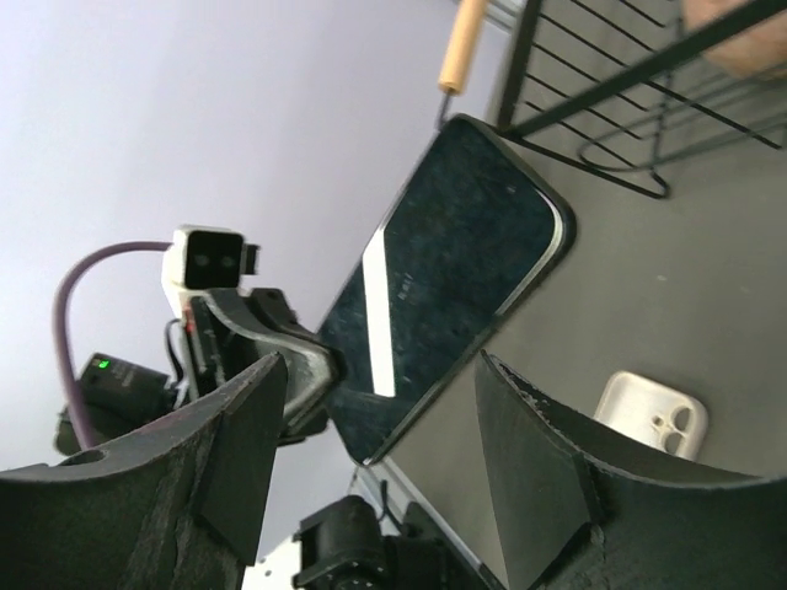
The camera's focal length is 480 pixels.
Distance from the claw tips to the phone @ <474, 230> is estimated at 6 cm.
